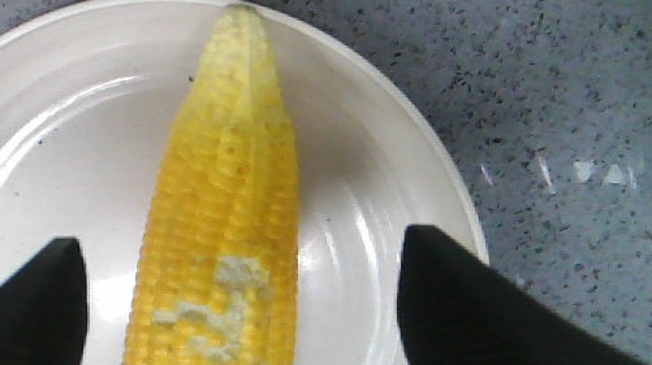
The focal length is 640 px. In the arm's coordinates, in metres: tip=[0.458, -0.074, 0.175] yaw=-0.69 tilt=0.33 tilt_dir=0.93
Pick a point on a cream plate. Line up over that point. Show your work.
Cream plate: at (35, 146)
Going straight down, the gripper lands at: (242, 215)
Error right in the picture ≈ -0.071 m
Error up in the picture ≈ 0.014 m
Picture right, in the arm's axes = (cos(yaw), sin(yaw)) = (cos(-0.69), sin(-0.69)) = (0.771, -0.637)
Picture up, in the arm's axes = (-sin(yaw), cos(yaw)) = (0.637, 0.771)
Move = error right × picture right + error up × picture up = -0.071 × (0.771, -0.637) + 0.014 × (0.637, 0.771) = (-0.046, 0.056) m
New position = tip + move = (0.458, -0.074) + (-0.046, 0.056) = (0.412, -0.018) m
Distance to move = √((-0.046)² + 0.056²) = 0.072 m
Already lined up (within 0.02 m)? 0.072 ≥ 0.02, so no
